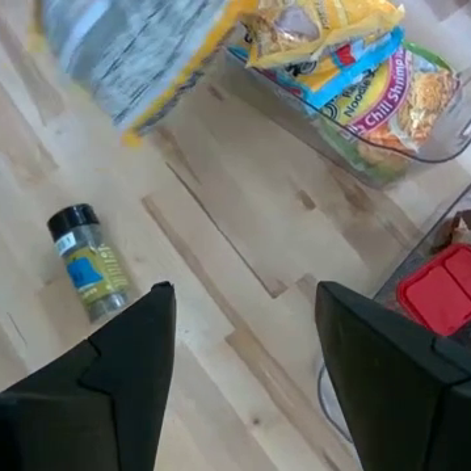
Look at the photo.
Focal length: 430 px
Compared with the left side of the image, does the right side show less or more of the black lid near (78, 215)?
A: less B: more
A
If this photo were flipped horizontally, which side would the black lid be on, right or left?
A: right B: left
A
